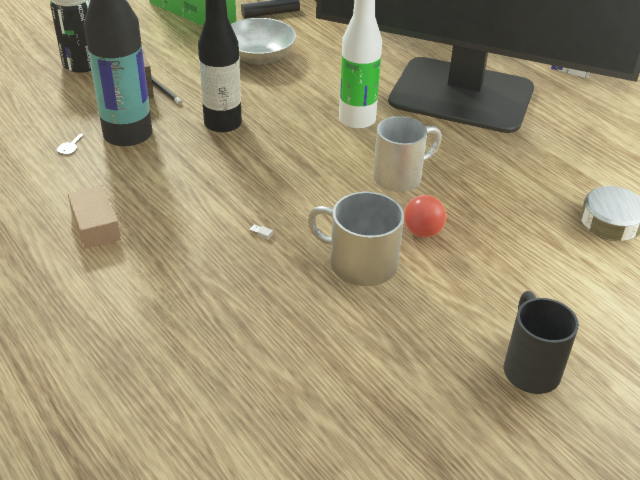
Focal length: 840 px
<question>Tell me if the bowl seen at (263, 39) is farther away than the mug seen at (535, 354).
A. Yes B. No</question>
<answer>A</answer>
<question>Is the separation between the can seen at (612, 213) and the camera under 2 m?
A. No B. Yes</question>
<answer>B</answer>
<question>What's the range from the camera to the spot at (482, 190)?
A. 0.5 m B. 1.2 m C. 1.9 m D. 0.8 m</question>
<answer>B</answer>
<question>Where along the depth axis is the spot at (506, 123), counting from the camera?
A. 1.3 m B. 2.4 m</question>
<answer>A</answer>
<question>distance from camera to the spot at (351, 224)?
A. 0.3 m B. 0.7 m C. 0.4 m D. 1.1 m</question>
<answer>D</answer>
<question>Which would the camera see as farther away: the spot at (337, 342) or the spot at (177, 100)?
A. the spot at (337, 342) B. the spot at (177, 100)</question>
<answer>B</answer>
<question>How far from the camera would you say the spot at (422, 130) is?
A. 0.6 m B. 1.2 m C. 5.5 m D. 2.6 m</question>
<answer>B</answer>
